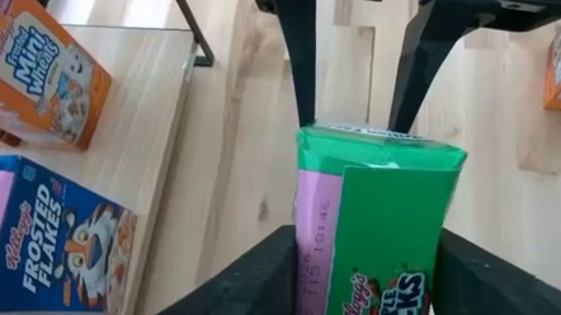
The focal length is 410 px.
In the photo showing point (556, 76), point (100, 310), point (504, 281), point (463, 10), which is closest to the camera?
point (504, 281)

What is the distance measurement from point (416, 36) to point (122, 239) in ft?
0.780

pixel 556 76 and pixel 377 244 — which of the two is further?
pixel 556 76

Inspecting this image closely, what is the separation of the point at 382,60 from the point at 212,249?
236 mm

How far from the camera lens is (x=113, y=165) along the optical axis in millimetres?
343

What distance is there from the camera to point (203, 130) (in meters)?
0.395

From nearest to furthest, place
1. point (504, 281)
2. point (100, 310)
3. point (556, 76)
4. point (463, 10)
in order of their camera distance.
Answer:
point (504, 281), point (463, 10), point (100, 310), point (556, 76)

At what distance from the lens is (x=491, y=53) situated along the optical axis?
38.0cm

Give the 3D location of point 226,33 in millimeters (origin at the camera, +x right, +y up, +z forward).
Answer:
(-54, 126, 433)

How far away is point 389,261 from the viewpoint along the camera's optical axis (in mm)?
85

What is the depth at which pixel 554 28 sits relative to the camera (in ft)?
1.249

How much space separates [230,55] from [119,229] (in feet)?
0.676

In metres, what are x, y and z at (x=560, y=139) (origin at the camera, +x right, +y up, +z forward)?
(0.249, 0.017, 0.340)

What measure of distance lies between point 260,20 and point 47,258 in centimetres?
30.0

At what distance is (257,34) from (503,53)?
24.4 cm

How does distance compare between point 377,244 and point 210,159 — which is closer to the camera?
point 377,244

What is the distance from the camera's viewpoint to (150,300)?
0.342 meters

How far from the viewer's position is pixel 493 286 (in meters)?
0.067

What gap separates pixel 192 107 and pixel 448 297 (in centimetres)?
35.3

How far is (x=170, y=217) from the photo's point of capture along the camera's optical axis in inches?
14.45

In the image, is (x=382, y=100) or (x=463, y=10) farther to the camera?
(x=382, y=100)

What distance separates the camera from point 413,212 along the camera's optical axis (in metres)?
0.083

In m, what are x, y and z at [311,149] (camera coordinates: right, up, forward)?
(0.007, 0.002, 0.086)
